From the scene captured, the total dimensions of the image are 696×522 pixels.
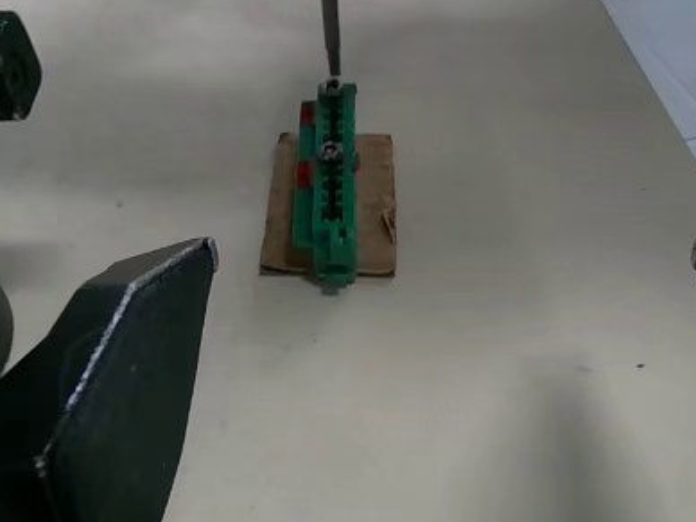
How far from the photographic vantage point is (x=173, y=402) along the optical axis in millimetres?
87

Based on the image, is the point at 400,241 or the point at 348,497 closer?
the point at 348,497

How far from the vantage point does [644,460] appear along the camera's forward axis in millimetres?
119

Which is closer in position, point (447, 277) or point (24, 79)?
point (24, 79)

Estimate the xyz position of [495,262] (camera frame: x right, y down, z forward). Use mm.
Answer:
(31, 0, 145)

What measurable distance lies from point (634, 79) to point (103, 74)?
5.45 inches

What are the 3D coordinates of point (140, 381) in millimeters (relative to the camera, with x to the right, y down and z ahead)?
(-21, 12, 76)

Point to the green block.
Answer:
(329, 185)

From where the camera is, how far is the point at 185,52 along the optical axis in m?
0.19

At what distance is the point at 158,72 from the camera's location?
7.18 inches

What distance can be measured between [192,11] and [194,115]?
0.04 metres

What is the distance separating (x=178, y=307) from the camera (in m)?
0.09

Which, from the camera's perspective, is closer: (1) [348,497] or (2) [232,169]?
(1) [348,497]

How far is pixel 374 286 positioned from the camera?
142mm

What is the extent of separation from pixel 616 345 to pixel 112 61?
5.57 inches

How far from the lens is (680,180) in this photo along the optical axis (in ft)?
0.52

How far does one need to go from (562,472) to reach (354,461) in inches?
1.38

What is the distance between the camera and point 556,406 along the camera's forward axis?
12.6cm
